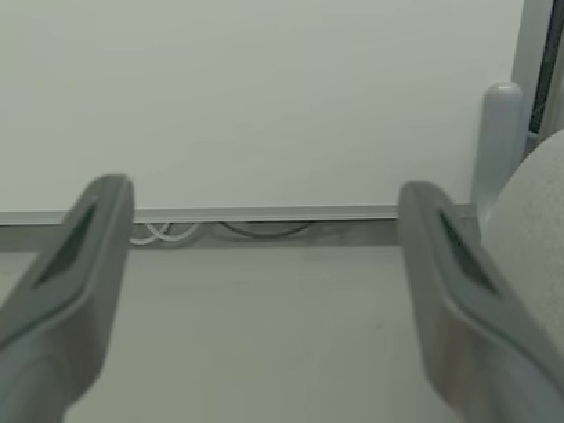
In this picture, how far from the camera is pixel 73,78? Tell me briefly.

In camera coordinates, pixel 73,78 has a depth of 710 mm.

Is the separation between pixel 39,219 and the camera under 400 mm? Answer yes or no.

No

What's the depth of pixel 510,198 in this frame? Tell me briefly.

In this image, the depth of pixel 510,198 is roughly 487 mm.

